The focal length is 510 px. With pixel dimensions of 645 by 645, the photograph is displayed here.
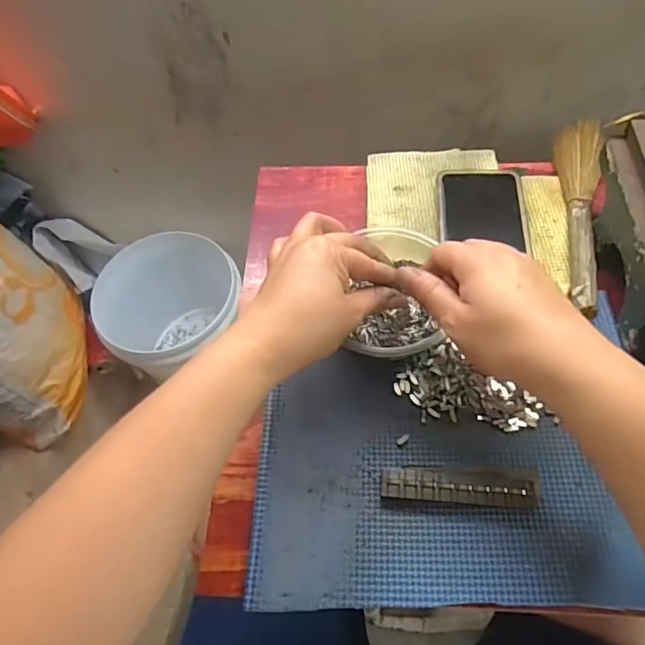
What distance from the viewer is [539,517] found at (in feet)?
1.105

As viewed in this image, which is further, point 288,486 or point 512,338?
point 288,486

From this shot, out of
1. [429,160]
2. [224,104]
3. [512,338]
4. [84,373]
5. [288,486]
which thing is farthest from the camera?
[84,373]

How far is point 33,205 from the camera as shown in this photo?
1.032 m

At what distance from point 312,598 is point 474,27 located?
607mm

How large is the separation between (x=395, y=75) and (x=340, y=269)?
0.452 m

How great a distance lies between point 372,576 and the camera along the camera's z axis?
323mm

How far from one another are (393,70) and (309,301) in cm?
47.8

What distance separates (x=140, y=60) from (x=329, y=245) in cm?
59.8

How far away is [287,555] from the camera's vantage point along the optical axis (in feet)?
1.095

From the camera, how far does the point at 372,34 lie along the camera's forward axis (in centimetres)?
63.1

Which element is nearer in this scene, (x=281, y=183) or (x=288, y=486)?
(x=288, y=486)

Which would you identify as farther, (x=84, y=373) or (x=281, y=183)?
(x=84, y=373)

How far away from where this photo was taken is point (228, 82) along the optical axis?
679mm

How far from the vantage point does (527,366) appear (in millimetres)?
268

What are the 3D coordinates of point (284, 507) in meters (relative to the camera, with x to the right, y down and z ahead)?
(-0.026, 0.127, 0.350)

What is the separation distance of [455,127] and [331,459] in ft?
1.630

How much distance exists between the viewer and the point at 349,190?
0.516 m

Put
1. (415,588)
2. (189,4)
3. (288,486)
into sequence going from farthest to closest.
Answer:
(189,4)
(288,486)
(415,588)

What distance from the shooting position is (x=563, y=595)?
0.317 m

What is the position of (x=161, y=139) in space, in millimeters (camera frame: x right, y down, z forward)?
(-263, -299, 830)

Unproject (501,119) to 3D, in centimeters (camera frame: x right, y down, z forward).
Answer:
(22.5, -25.6, 64.2)

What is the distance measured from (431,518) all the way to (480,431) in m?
0.072
